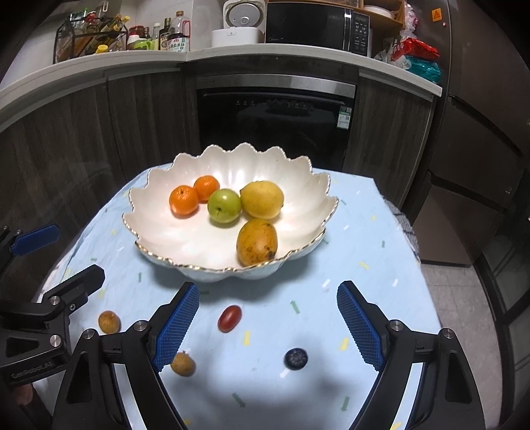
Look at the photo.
1. Which has less clearance from the photo's bottom edge, the green apple or the dark round fruit at column 295, row 360?
The dark round fruit
2. If the camera moved only as far as the lemon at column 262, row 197 is away, would it still fall short of the small red oval fruit at column 231, row 315?
No
3. Suppose a depth sensor read the green apple as exactly as far away as the dark round fruit at column 295, row 360, and the reading for the dark round fruit at column 295, row 360 was accurate. Was the reading for the green apple too low or too high?
Too low
4. Is it a mistake to think the dark round fruit at column 295, row 360 is smaller in real life than the green apple?
No
5. If a cord tied at the lens exactly reached the green apple, would it be too short for the small red oval fruit at column 231, row 315?
No
